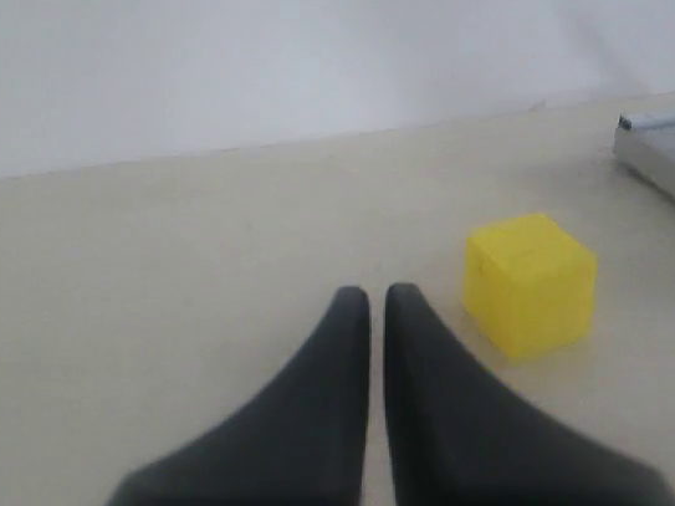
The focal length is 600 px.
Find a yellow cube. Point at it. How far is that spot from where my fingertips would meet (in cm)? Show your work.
Where the fingertips would meet: at (369, 330), depth ≈ 12.1 cm
Yellow cube: at (530, 274), depth ≈ 36.9 cm
Forward = object depth − fingertip depth = 36.9 − 12.1 = 24.8 cm
Right of the fingertips ≈ 9.9 cm
Down from the fingertips ≈ 2.3 cm
Straight-line distance = √(forward² + right² + down²) = √(24.8² + 9.9² + 2.3²) = 26.8 cm
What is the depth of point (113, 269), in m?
0.476
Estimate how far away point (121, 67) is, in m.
0.606
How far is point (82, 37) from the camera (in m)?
0.585
